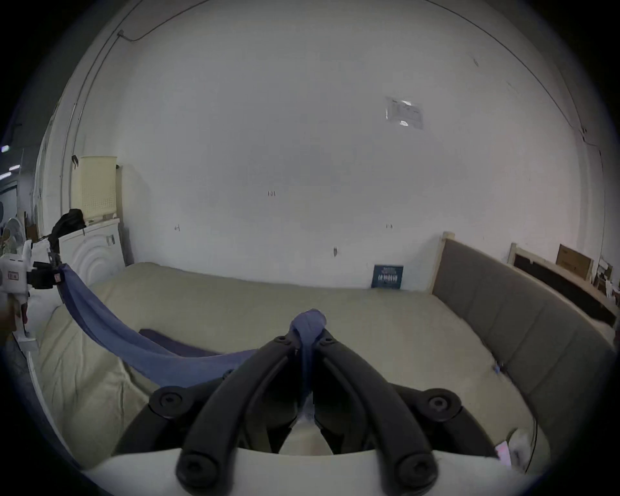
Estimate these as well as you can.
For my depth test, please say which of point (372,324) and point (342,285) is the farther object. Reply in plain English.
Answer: Of point (372,324) and point (342,285), the more distant from the viewpoint is point (342,285).
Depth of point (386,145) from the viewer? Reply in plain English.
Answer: From the viewpoint of this photo, point (386,145) is 0.777 meters away.
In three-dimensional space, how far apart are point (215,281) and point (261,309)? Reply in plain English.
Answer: As the crow flies, point (215,281) to point (261,309) is 0.386 meters.
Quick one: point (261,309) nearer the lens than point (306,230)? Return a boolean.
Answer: true
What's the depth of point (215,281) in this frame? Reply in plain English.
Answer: From the viewpoint of this photo, point (215,281) is 0.906 meters away.
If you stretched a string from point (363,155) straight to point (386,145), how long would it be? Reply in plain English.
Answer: Going straight from point (363,155) to point (386,145) covers 0.137 meters.
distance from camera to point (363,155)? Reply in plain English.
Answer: Point (363,155) is at a depth of 0.802 meters.
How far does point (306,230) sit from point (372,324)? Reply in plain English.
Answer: The distance separating point (372,324) and point (306,230) is roughly 0.539 meters.
